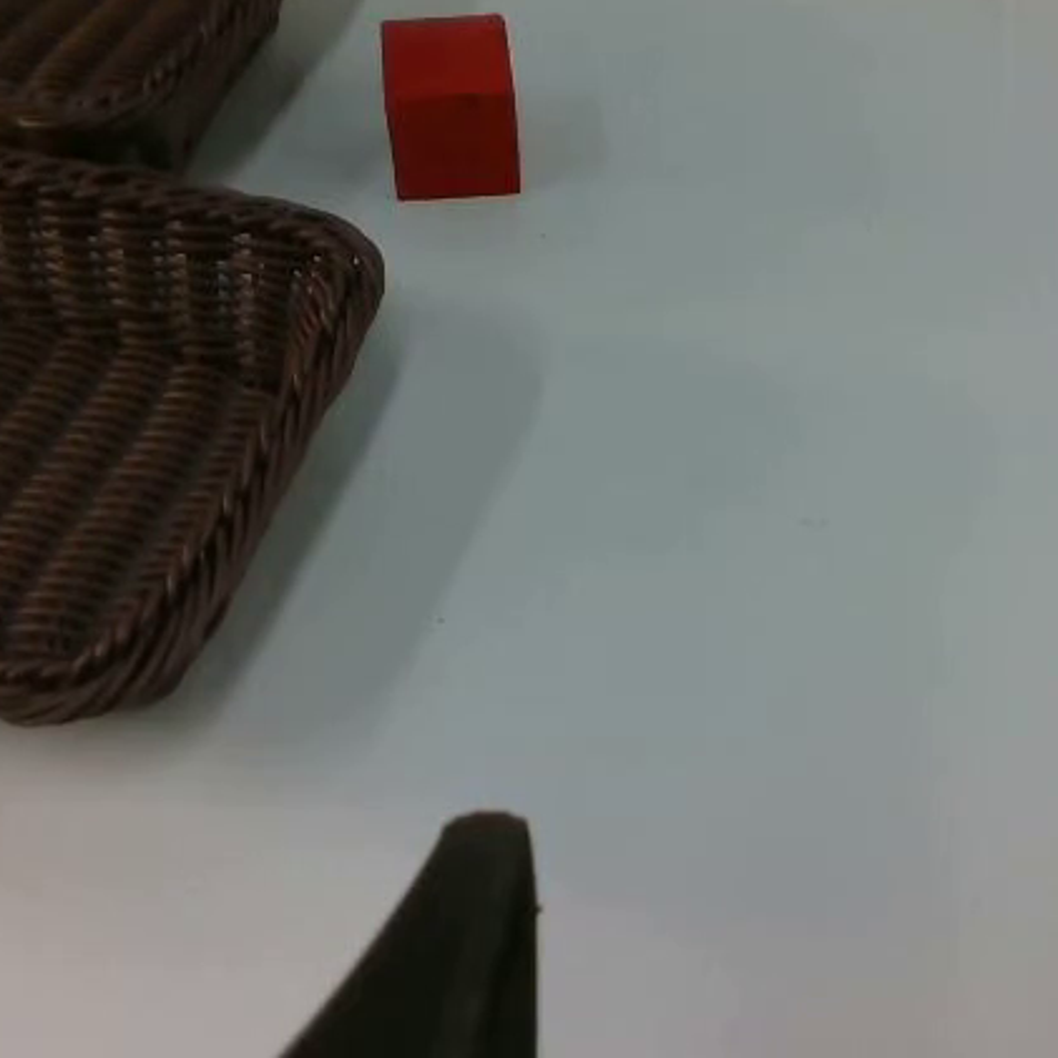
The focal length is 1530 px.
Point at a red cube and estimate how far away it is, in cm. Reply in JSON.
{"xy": [446, 66], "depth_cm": 57.1}
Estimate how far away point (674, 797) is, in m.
0.428
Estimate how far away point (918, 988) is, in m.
0.392
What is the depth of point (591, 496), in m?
0.500
